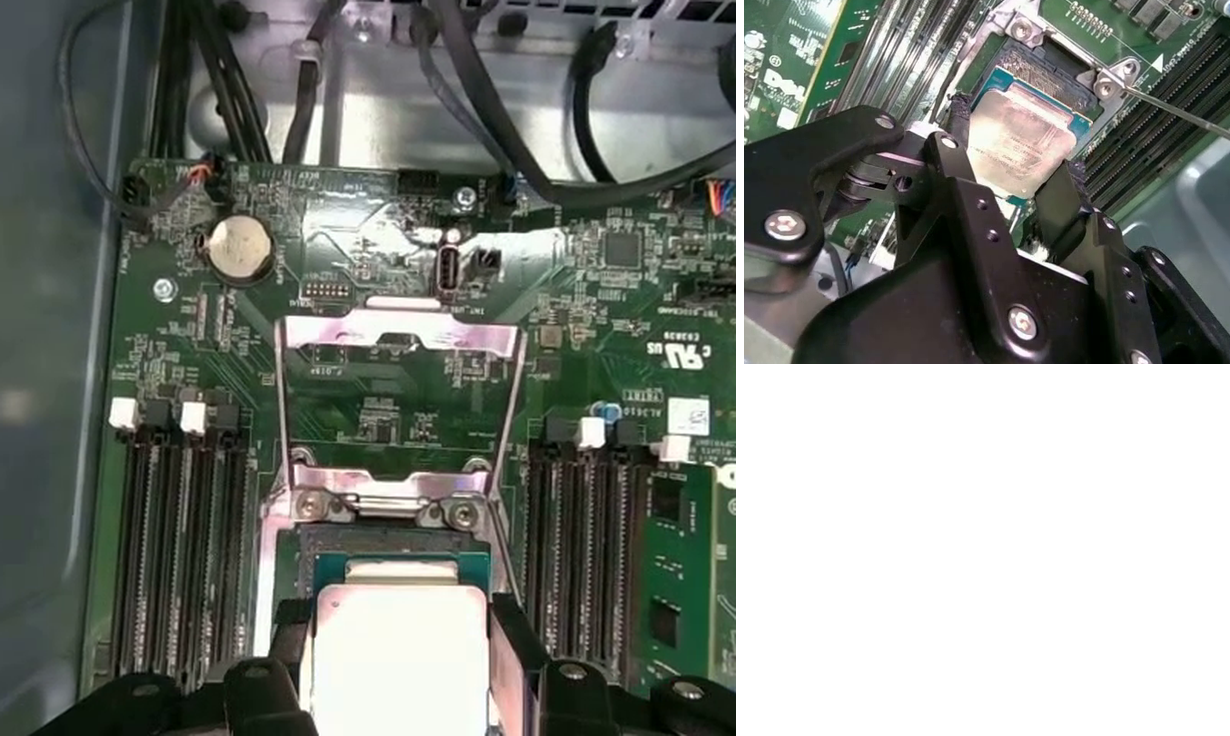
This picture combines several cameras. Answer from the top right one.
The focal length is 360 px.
The spot at pixel (842, 275) or the cpu at (1021, 138), which one's closer? Use a full sentence. Weighing the cpu at (1021, 138) against the spot at pixel (842, 275) for camera distance, the nearer is the cpu at (1021, 138).
Depth of the thin metal locking lever at (1190, 118) from the viewer? Use a full sentence. The distance between the lens and the thin metal locking lever at (1190, 118) is 0.124 m.
What's the depth of the spot at pixel (1111, 224) in this frame? Use a full sentence. The spot at pixel (1111, 224) appears at a camera distance of 0.124 m.
